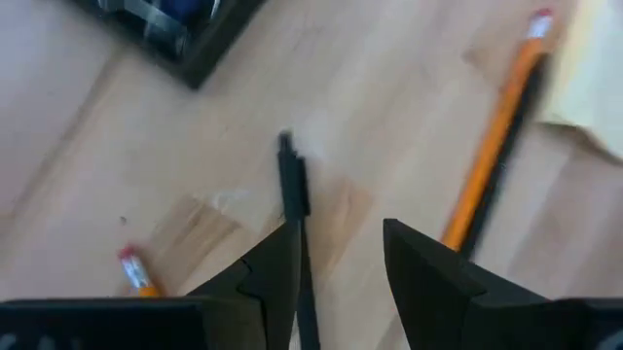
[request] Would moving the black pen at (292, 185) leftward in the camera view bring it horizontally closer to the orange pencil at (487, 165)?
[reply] no
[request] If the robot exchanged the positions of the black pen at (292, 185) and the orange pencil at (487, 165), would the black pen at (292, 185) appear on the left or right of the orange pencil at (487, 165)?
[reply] right
